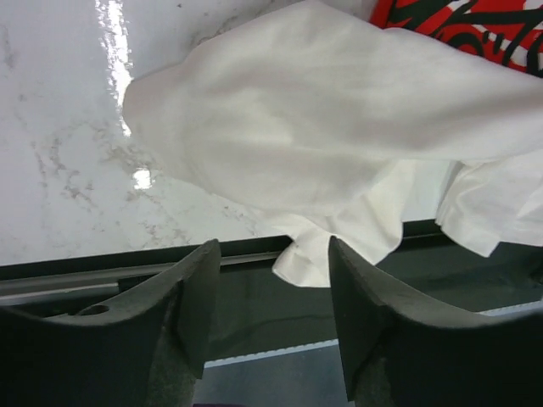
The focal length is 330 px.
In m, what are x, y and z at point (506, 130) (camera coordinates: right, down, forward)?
(0.145, -0.047, 0.206)

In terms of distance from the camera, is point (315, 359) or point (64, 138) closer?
point (64, 138)

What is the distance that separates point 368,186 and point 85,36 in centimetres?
19.6

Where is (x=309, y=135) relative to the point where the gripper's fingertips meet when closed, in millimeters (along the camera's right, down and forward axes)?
(22, -63, 61)

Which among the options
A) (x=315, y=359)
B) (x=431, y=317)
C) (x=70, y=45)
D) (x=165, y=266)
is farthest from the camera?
(x=315, y=359)

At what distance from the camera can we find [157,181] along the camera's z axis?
0.24 metres

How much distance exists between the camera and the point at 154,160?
0.756 ft

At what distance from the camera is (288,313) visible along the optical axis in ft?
1.09

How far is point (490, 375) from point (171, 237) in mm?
248

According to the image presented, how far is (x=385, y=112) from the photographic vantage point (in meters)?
0.21

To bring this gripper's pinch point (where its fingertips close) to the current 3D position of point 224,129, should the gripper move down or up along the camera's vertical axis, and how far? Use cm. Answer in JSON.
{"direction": "up", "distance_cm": 6.7}

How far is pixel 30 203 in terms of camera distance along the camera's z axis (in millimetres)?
225

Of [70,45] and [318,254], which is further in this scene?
[318,254]

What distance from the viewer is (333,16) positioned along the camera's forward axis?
0.19 metres

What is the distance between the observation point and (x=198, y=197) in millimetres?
252

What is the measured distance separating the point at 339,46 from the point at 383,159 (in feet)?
0.26

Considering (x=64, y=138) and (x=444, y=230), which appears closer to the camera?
(x=64, y=138)

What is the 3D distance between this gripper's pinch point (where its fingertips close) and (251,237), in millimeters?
135

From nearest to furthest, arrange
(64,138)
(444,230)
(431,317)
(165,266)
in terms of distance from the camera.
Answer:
1. (431,317)
2. (64,138)
3. (165,266)
4. (444,230)

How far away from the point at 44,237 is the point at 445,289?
15.45 inches

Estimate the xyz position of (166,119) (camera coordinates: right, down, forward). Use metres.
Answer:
(-0.072, -0.056, 0.217)

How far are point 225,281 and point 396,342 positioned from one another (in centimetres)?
24.3

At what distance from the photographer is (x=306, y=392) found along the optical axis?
1.373 ft

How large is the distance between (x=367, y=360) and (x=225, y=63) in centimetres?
18.1

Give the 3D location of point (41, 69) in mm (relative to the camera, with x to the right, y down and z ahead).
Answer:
(-135, -78, 189)

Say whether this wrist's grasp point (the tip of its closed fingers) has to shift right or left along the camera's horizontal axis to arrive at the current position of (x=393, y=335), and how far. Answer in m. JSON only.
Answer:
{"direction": "right", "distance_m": 0.026}

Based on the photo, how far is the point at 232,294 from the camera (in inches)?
12.02
